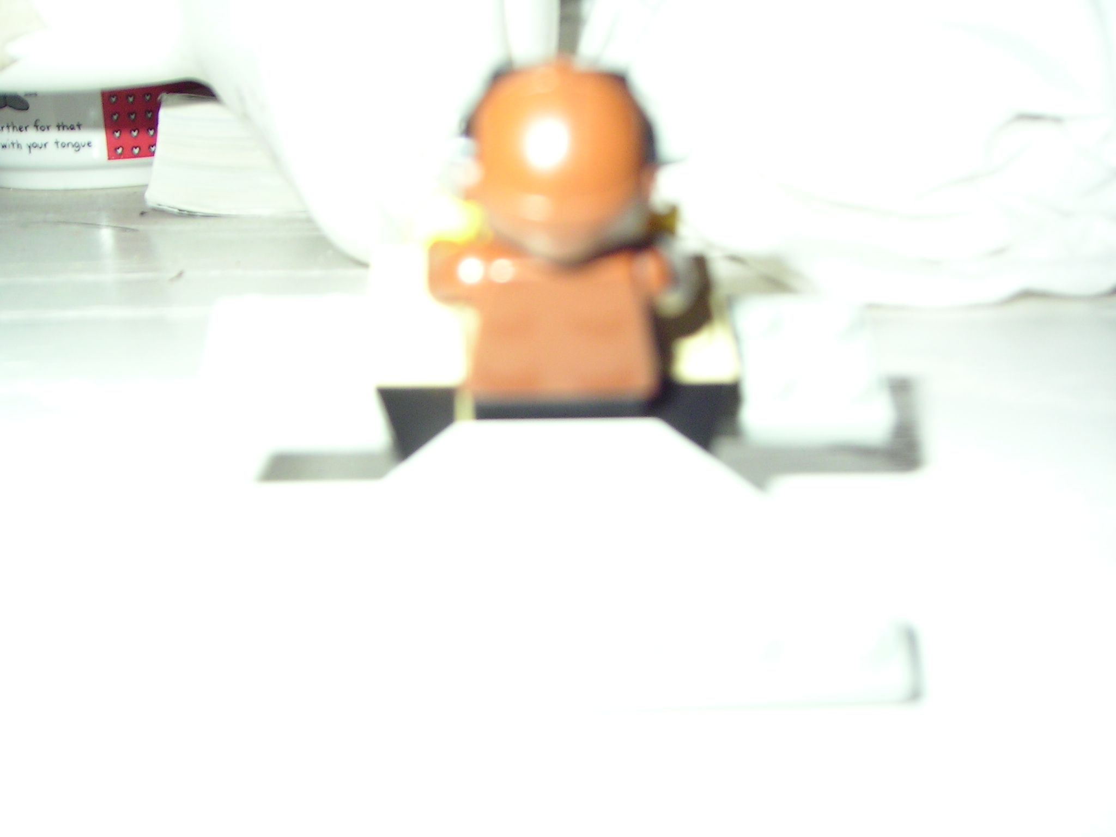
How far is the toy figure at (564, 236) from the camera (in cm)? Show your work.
Opposite edges: (550, 61), (548, 404)
Physical size ~ 2.8 cm
Size in pixels = sqrt((550 - 548)**2 + (404 - 61)**2) = 343 px
Focal length ~ 1160 px
Depth = focal length * physical size / size in pixels = 1160 * 2.8 / 343 = 9.5 cm
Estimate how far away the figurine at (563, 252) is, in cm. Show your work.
Opposite edges: (552, 62), (554, 403)
Physical size ~ 2.8 cm
Size in pixels = sqrt((554 - 552)**2 + (403 - 62)**2) = 341 px
Depth = focal length * physical size / size in pixels = 1160 * 2.8 / 341 = 9.5 cm
